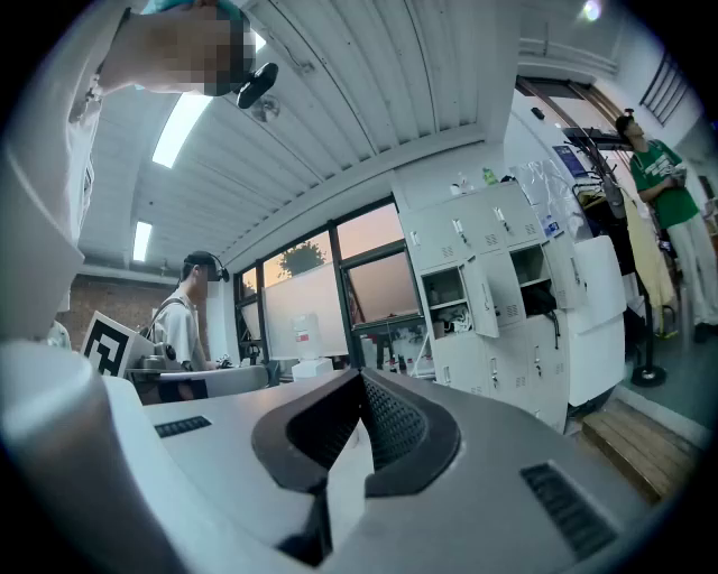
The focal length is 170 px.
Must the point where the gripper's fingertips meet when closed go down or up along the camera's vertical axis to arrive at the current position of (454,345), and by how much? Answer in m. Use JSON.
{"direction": "down", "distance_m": 0.301}

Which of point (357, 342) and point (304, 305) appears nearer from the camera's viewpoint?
point (357, 342)

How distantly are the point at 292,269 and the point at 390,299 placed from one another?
1609 millimetres

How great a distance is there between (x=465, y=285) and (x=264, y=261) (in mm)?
3156

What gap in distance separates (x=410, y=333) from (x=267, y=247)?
2.58 meters

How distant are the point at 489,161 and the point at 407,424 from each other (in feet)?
7.34

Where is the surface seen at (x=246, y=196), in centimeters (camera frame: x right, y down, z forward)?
(-145.6, -118.2, 182.8)

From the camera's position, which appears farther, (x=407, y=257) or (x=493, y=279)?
(x=407, y=257)

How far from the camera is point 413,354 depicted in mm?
1934

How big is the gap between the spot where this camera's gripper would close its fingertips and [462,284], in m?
1.04

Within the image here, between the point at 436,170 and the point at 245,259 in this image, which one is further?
the point at 245,259

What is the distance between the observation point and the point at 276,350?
2.53 meters

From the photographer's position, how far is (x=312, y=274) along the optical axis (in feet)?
7.77

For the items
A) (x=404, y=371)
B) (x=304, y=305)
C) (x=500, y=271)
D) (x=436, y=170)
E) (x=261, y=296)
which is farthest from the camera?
(x=261, y=296)

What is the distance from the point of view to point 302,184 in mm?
1908

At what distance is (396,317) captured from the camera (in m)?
1.81

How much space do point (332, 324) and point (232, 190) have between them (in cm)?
213.3

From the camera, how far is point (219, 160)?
1.23 metres

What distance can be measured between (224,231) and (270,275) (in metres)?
1.09

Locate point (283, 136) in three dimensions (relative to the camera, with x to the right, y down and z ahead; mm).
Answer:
(-716, -1452, 1231)

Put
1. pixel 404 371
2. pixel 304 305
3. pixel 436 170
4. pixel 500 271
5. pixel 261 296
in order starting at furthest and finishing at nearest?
pixel 261 296
pixel 304 305
pixel 404 371
pixel 436 170
pixel 500 271

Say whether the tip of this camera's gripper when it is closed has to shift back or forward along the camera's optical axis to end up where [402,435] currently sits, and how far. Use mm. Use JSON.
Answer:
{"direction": "back", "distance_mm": 41}

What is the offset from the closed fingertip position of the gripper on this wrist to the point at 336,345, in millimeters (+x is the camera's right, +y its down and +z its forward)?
(-268, 688, 1954)

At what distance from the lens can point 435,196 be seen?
1.49 meters

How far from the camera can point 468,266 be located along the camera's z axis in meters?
0.82

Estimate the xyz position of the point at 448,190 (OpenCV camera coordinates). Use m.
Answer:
(0.897, -0.965, 1.435)

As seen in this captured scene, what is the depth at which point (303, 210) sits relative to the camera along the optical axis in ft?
6.82
